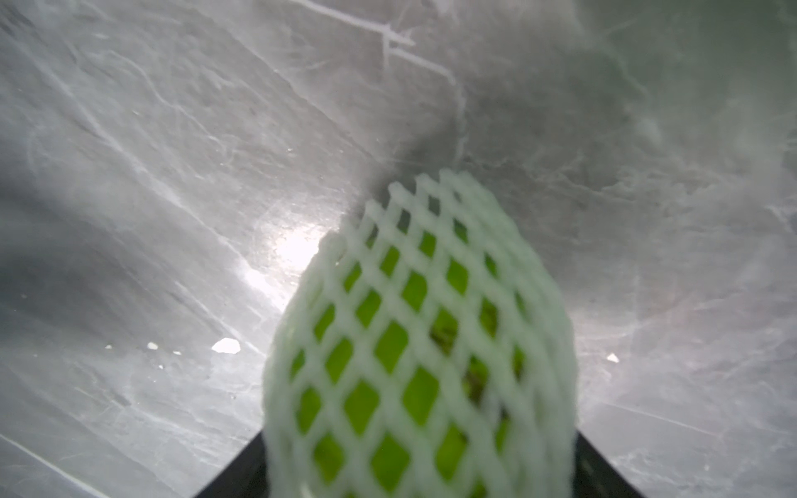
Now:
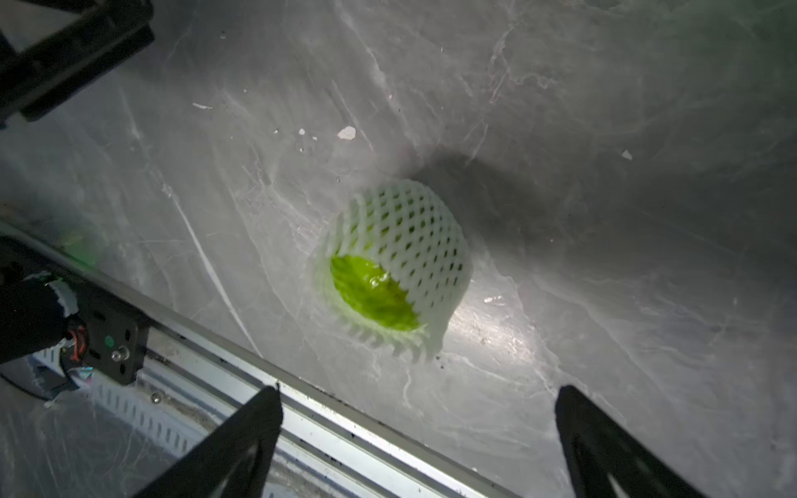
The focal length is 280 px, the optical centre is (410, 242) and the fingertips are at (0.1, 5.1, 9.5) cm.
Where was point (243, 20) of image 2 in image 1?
out of view
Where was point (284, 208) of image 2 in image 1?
[165, 427]
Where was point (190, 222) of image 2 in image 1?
[28, 448]
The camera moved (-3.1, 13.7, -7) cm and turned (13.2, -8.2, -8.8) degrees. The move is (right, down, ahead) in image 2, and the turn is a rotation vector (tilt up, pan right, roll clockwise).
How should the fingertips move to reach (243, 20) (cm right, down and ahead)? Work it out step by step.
Same point in image 1: out of view, so can't triangulate
Estimated depth ≈ 20.6 cm
Right of the camera ≈ -12.5 cm
Down from the camera ≈ -15.3 cm
Offset = (right, down, depth) − fingertips = (-12.5, -15.3, 20.6) − (0.1, 5.1, 9.5) = (-12.6, -20.4, 11.1) cm
If I closed now, would that point be between the fingertips? no
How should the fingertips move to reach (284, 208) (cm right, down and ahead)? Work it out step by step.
Same point in image 1: (165, 427)
Lens distortion: small
With the camera's turn undone = (165, 427) rotated by (-13.2, 8.2, 8.8) degrees = (164, 462)
Parallax in y = 462 − 208 = 254 px
Pixels from centre = 462 − 242 = 220 px
Depth = (focal length × move down − pixels from centre × move ahead) / parallax = (280 × 13.7 − 220 × (-7)) / 254 = (3836 − (-1540)) / 254 = 5376 / 254 = 21.2 cm
Right of the camera ≈ -9.7 cm
Down from the camera ≈ -2.4 cm
Offset = (right, down, depth) − fingertips = (-9.7, -2.4, 21.2) − (0.1, 5.1, 9.5) = (-9.8, -7.5, 11.7) cm
If I closed now, would that point be between the fingertips? no
